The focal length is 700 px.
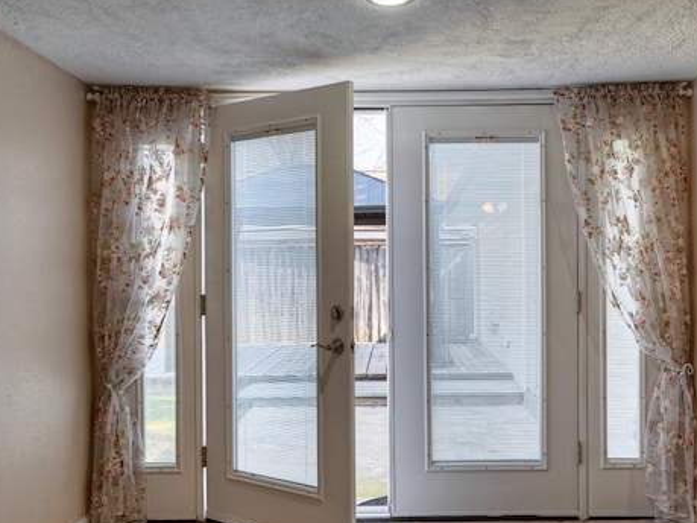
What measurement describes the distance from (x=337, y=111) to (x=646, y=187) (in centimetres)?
152

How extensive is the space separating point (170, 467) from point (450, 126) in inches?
86.5

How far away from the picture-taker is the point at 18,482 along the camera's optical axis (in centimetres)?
288

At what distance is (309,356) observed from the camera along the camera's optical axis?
3.19 metres

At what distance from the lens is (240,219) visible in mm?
3438

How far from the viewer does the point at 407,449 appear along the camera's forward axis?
11.5ft

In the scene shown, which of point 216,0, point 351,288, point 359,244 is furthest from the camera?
point 359,244

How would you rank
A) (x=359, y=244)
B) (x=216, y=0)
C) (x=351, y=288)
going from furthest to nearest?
1. (x=359, y=244)
2. (x=351, y=288)
3. (x=216, y=0)

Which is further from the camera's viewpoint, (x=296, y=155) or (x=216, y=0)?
(x=296, y=155)

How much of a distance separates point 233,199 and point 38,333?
40.9 inches

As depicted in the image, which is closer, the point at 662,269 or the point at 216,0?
the point at 216,0

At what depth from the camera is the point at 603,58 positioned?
300 centimetres

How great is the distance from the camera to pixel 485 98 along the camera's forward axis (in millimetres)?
3509

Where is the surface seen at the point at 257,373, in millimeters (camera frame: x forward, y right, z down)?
(3386, -432, 533)

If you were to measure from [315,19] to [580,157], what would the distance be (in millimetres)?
1532

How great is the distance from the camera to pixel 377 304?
7460 mm

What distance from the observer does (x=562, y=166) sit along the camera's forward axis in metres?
3.47

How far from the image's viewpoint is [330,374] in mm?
3082

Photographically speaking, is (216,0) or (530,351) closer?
(216,0)

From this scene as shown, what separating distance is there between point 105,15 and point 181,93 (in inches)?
35.5

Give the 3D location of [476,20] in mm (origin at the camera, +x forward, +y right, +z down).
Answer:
(2578, 469, -881)

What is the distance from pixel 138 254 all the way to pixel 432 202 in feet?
4.72

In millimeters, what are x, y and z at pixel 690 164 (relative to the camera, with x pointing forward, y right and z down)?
(3341, 1670, -473)
